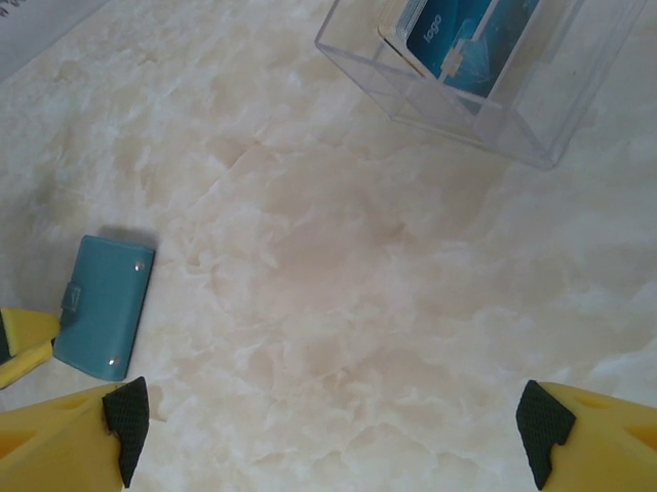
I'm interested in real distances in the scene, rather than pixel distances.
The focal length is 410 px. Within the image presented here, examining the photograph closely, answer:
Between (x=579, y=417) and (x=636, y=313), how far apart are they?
12.7 cm

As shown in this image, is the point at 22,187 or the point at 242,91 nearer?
the point at 242,91

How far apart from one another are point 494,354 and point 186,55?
1.121 ft

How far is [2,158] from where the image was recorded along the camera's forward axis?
0.490 meters

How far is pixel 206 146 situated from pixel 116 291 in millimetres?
131

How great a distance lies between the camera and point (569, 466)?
7.6 cm

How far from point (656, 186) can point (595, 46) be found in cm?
7.7

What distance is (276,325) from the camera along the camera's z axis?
0.825ft

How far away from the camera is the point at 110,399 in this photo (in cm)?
8.3

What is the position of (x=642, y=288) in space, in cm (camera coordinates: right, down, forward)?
(13.2, 1.6, 16.9)

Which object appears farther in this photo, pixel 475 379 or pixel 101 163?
pixel 101 163

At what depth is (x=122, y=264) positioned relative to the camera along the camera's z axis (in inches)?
12.11

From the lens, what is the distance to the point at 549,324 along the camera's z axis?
0.182 metres

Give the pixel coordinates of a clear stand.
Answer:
[462,114]

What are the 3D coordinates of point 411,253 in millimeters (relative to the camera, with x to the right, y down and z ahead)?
(45, 2, 220)

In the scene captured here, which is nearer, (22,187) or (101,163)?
(101,163)

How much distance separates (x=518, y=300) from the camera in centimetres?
19.0

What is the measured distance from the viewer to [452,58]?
0.586ft

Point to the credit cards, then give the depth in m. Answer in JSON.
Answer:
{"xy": [462, 40], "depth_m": 0.175}
